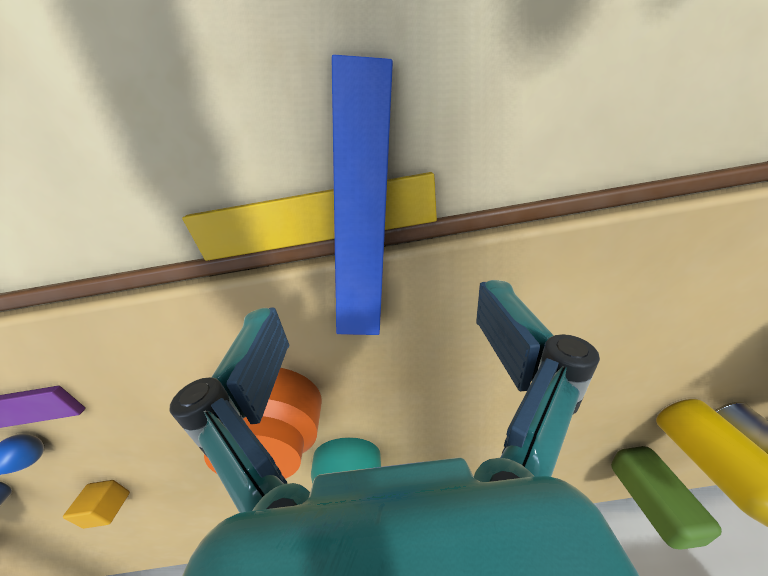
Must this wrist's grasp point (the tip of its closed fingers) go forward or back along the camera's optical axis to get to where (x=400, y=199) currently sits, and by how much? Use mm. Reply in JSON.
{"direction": "forward", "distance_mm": 147}

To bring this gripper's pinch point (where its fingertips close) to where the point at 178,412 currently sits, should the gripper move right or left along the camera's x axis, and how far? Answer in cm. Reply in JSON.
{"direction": "left", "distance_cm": 6.0}

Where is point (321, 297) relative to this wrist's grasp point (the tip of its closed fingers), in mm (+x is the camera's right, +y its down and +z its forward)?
(-70, -2, 181)

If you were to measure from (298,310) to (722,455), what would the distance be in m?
0.647

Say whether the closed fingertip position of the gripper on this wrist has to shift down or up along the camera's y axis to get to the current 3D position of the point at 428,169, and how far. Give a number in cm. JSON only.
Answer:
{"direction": "up", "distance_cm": 13.4}

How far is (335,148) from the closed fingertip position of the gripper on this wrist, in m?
0.180

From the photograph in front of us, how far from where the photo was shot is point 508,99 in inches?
10.01

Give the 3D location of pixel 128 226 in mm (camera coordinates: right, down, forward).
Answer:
(-270, -65, 290)

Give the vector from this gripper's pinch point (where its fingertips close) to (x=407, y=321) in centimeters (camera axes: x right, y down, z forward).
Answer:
(3.1, 2.9, 20.8)

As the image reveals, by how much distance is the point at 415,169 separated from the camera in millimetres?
280

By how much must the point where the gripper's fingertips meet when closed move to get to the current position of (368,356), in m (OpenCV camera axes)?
(-0.019, 0.080, 0.234)

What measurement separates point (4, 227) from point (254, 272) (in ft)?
0.822

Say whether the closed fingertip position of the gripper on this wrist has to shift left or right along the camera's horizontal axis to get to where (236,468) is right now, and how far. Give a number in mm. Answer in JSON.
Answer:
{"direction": "left", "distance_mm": 37}

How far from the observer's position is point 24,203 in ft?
0.891

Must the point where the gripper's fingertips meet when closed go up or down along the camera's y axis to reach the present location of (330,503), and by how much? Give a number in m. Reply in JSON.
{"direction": "down", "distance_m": 0.027}

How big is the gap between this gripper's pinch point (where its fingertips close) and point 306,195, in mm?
191

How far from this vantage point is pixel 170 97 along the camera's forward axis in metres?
0.237

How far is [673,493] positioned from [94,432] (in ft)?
3.104

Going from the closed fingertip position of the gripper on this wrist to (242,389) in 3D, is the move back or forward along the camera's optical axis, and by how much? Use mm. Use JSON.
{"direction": "back", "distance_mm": 41}

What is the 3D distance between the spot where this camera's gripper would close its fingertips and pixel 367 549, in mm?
98
